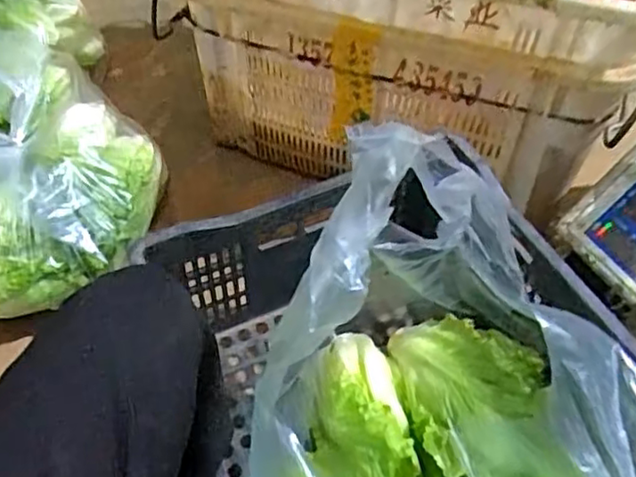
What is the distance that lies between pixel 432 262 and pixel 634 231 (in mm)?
214

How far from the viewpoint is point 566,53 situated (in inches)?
31.20

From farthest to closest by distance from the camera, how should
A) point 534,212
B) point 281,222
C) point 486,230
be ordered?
point 534,212
point 281,222
point 486,230

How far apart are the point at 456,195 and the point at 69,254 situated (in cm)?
56.2

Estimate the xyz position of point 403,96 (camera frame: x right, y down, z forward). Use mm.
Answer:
(121, -203, 929)

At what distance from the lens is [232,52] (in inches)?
39.41

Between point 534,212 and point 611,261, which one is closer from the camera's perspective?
point 611,261

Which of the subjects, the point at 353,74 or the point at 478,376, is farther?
the point at 353,74

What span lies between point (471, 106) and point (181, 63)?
0.620m

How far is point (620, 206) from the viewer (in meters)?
0.681

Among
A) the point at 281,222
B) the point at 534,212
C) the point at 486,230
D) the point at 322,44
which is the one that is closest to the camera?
the point at 486,230

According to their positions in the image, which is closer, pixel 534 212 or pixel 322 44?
pixel 322 44

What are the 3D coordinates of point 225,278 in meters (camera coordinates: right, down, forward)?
(-0.109, 0.046, 0.760)

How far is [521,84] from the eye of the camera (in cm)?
84.5

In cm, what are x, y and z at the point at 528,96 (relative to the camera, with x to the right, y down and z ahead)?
(26.9, -18.4, 85.4)

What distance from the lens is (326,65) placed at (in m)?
0.927

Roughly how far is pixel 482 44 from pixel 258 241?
37.4 centimetres

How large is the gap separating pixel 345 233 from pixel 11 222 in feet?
1.839

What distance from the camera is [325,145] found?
3.481 ft

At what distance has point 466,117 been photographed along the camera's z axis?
0.921 m

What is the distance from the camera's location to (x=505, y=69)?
83.7 cm

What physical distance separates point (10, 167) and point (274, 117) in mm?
433

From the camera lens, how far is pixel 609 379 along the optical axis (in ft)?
1.853
